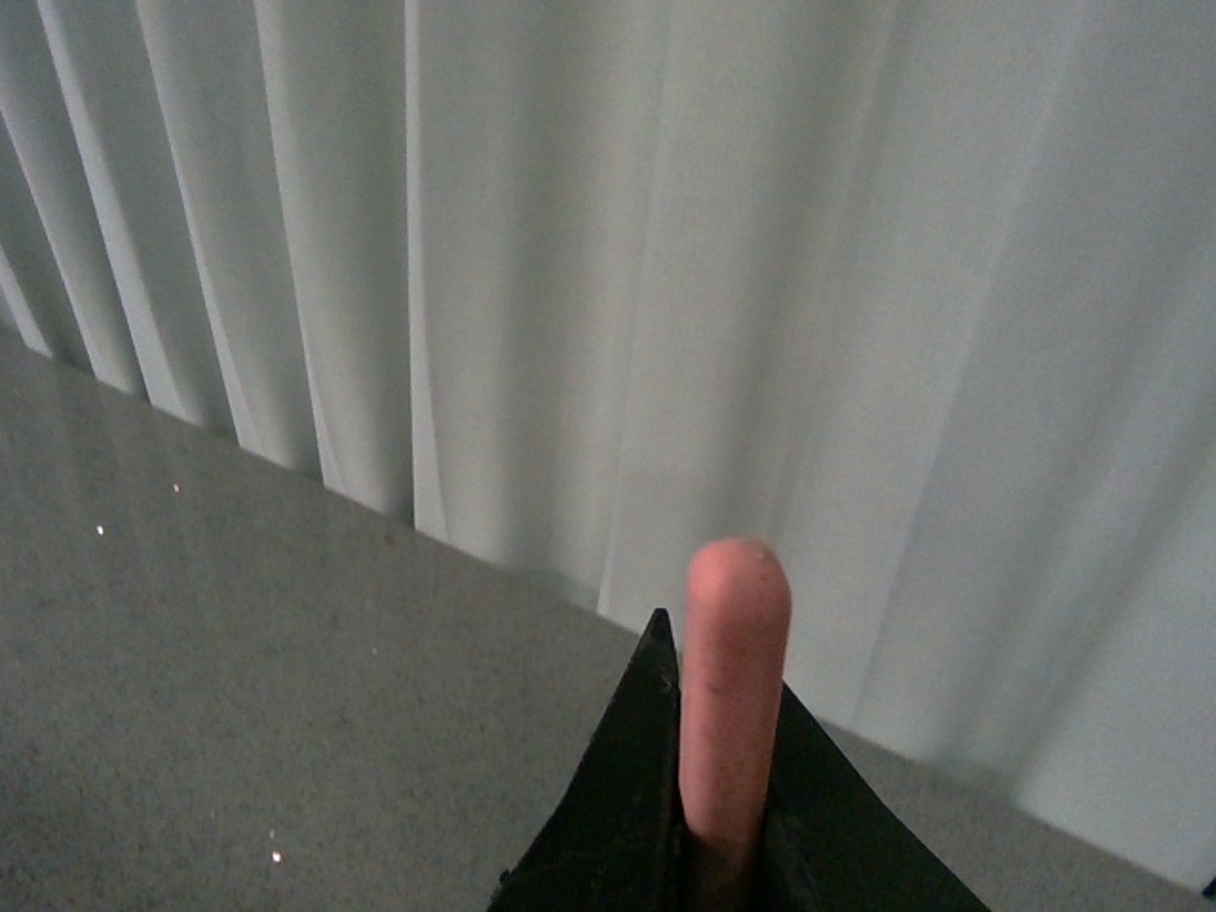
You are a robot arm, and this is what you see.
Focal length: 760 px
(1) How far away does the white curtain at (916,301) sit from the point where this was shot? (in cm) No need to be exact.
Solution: 40
